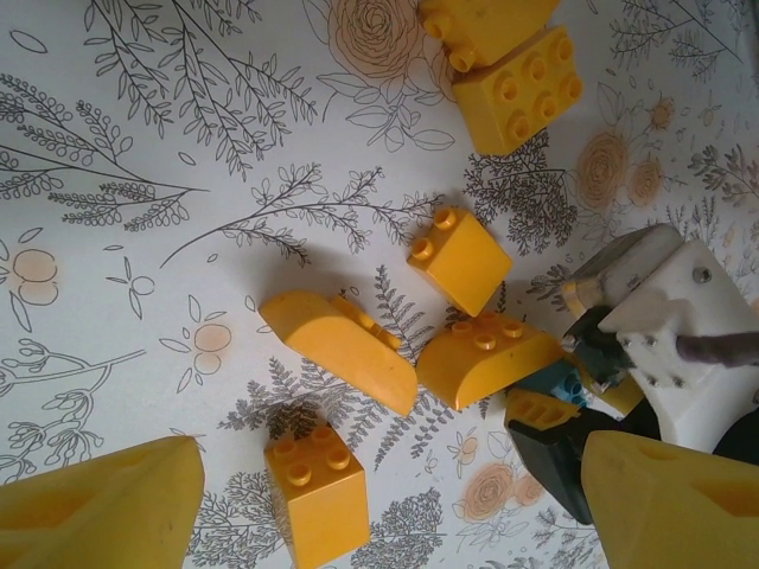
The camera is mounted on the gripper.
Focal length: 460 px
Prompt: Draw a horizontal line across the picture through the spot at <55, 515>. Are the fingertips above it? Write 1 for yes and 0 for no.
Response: 1.

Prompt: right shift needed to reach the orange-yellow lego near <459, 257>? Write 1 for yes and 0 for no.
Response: 1

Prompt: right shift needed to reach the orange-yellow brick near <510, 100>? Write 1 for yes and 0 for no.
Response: 1

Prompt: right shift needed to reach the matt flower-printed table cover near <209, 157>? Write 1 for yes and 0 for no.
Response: 0

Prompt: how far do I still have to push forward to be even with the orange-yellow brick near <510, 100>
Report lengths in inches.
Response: About 4.7 inches.

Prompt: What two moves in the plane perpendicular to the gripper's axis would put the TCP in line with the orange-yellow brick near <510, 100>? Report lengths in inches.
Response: The alignment correction needed for the orange-yellow brick near <510, 100> in the end effector's frame is 1.8 inches to the right and 2.3 inches up.

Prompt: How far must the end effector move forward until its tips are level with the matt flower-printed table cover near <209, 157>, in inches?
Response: 3.4 inches along the approach axis.

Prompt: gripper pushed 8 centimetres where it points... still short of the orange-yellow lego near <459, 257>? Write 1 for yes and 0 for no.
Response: 1

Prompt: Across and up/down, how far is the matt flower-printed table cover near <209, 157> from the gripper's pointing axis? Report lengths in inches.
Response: The gripper should go 2.3 inches to the left and 1.7 inches up.

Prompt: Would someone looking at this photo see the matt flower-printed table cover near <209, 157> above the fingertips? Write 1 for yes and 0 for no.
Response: 1.

